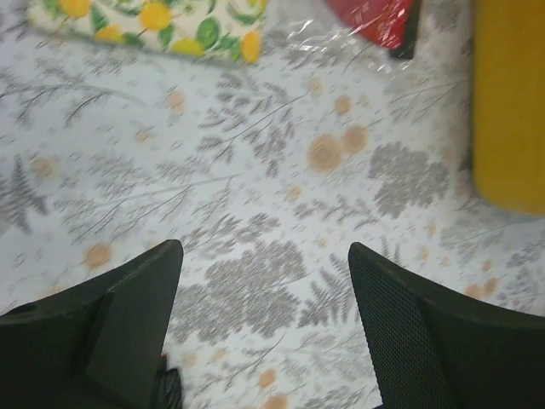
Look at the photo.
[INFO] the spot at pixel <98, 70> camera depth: 260 mm
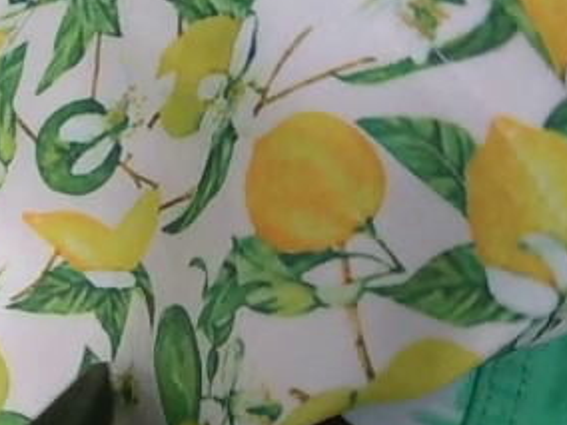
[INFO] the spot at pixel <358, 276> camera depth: 115 mm
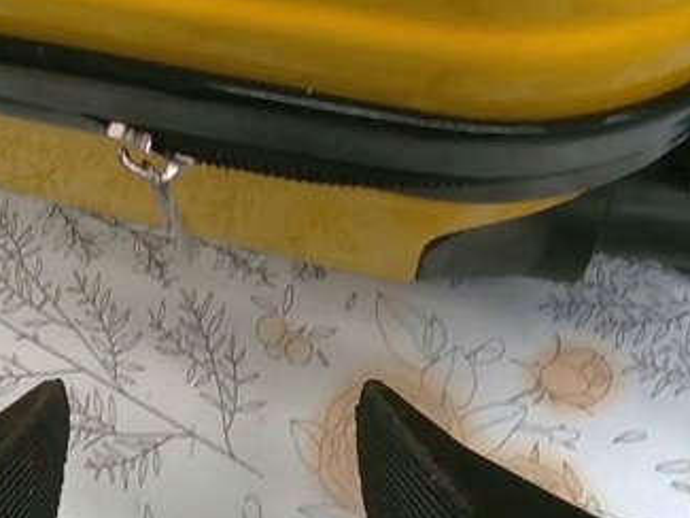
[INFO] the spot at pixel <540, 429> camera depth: 243 mm
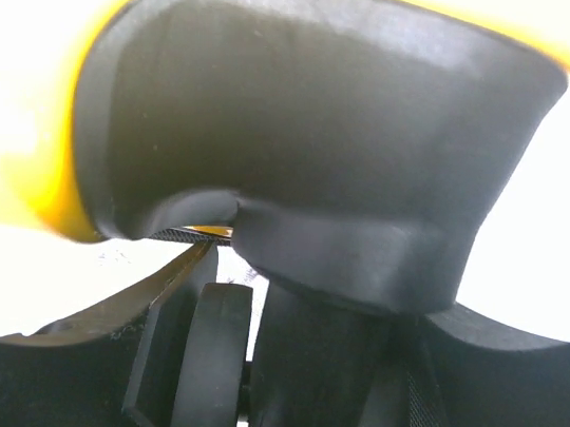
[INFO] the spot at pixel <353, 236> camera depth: 70 mm
